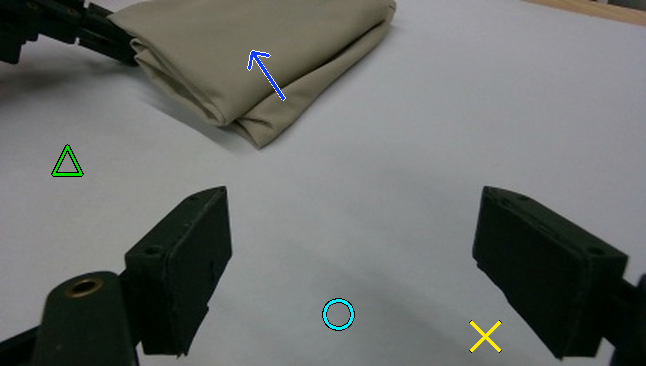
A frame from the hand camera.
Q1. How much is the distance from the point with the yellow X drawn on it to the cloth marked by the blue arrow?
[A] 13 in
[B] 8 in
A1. B

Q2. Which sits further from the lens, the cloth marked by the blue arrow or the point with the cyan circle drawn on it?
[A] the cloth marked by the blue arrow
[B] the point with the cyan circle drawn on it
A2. A

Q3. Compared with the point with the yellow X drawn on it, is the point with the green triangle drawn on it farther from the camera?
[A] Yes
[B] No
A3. A

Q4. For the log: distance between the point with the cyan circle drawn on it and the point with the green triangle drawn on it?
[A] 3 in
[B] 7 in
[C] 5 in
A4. B

